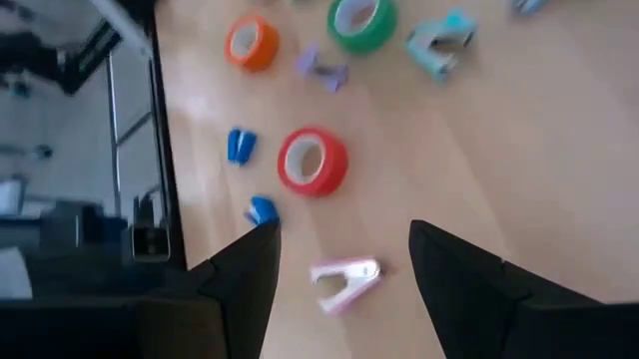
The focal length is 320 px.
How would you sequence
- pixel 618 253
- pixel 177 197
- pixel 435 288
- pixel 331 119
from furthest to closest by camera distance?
pixel 177 197 > pixel 331 119 > pixel 618 253 > pixel 435 288

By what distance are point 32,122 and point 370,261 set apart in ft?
13.312

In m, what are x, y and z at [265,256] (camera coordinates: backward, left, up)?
(-0.083, 0.014, -0.020)

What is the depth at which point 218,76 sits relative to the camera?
0.426 m

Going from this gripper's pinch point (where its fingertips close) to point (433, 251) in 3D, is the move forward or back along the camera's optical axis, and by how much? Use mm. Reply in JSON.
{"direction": "back", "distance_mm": 21}

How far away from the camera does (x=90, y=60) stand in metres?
0.633

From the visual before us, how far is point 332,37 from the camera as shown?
0.301m

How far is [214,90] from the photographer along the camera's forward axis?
426mm

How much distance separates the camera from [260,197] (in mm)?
325

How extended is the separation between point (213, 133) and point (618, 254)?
0.393 m

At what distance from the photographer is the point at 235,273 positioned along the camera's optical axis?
6.7 centimetres

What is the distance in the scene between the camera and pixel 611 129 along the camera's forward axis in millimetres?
198

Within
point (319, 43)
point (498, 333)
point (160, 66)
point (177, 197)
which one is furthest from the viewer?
point (160, 66)

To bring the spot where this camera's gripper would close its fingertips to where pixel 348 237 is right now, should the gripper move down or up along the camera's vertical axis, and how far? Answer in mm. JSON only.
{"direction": "down", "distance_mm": 33}

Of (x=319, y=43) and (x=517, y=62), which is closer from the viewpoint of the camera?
(x=517, y=62)

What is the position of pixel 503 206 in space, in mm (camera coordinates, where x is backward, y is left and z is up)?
(-222, -127, -20)

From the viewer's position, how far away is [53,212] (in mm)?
1139

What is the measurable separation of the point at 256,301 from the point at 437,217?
0.197m

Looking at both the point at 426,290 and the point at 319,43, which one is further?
the point at 319,43

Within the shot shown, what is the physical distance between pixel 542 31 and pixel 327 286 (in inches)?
10.06

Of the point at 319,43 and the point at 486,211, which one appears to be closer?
the point at 486,211

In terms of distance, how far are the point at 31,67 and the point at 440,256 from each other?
806mm

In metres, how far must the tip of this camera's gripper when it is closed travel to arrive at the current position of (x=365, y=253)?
0.169

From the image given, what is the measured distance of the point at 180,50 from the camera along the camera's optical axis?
49.1 cm

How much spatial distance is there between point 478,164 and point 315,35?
216 millimetres

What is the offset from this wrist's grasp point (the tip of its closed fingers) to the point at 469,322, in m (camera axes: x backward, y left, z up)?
(0.037, -0.023, -0.014)

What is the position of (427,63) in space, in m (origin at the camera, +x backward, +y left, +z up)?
(-0.252, -0.085, 0.089)
